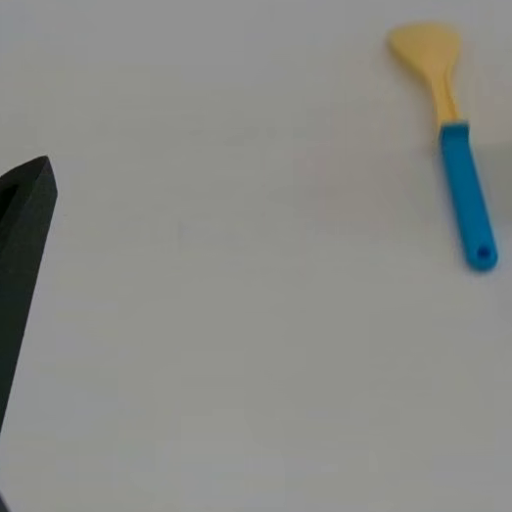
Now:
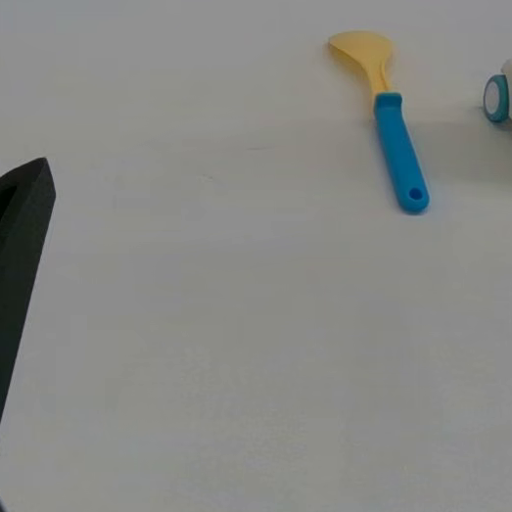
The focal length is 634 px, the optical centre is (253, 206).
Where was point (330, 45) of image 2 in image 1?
[390, 43]
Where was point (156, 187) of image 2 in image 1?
[216, 249]
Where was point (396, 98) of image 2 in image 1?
[464, 128]
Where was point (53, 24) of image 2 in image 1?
[98, 35]
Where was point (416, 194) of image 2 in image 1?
[484, 252]
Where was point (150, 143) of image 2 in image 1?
[207, 191]
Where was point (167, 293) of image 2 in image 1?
[236, 381]
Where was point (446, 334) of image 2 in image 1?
out of view
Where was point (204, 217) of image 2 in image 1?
[266, 286]
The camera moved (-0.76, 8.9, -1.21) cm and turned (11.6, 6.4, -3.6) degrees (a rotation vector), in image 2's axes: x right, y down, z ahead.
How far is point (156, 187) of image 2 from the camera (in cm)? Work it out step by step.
In image 1: (216, 249)
Lens distortion: small
Without the rotation = (216, 249) rotated by (-11.6, -6.4, 3.6) degrees = (134, 378)
Disparity in y = 378 - 187 = 191 px
Pixels from centre = 378 - 206 = 172 px
Depth = (focal length * move down - pixels from centre * move ahead) / disparity = (634 * 8.9 - 172 * (-1.21)) / 191 = (5642.6 - (-208.12)) / 191 = 5850.72 / 191 = 30.6 cm
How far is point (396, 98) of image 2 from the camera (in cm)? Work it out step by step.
In image 1: (464, 128)
Lens distortion: small
Without the rotation = (464, 128) rotated by (-11.6, -6.4, 3.6) degrees = (388, 268)
Disparity in y = 268 - 98 = 170 px
Pixels from centre = 268 - 206 = 62 px
Depth = (focal length * move down - pixels from centre * move ahead) / disparity = (634 * 8.9 - 62 * (-1.21)) / 170 = (5642.6 - (-75.02)) / 170 = 5717.62 / 170 = 33.6 cm
